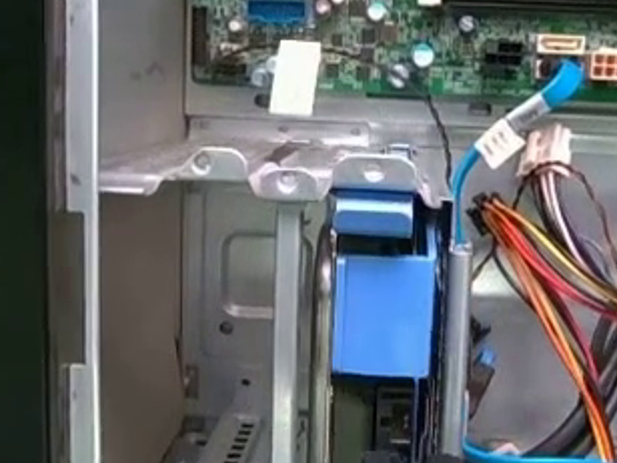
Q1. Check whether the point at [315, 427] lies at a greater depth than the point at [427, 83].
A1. No.

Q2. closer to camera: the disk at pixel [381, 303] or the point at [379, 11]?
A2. The disk at pixel [381, 303].

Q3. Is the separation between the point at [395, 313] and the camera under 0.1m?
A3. No.

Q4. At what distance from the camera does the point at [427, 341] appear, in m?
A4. 0.170m.

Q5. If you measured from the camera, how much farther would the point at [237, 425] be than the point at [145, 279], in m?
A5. 0.043m.

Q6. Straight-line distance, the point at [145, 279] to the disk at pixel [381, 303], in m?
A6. 0.132m.

